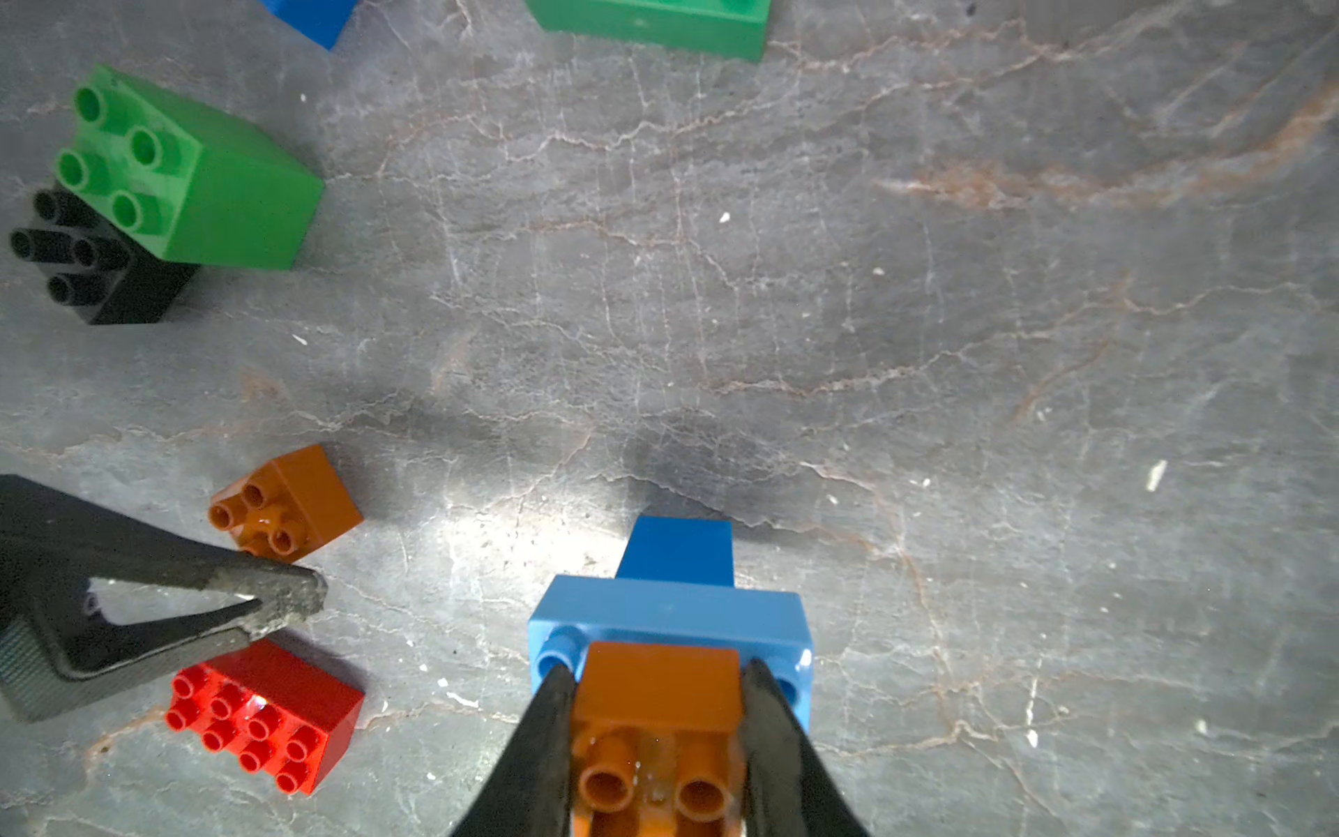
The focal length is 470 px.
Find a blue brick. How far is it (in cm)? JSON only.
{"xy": [676, 550], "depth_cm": 14.2}
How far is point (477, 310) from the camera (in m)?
0.154
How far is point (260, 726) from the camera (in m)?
0.177
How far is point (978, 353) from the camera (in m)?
0.136
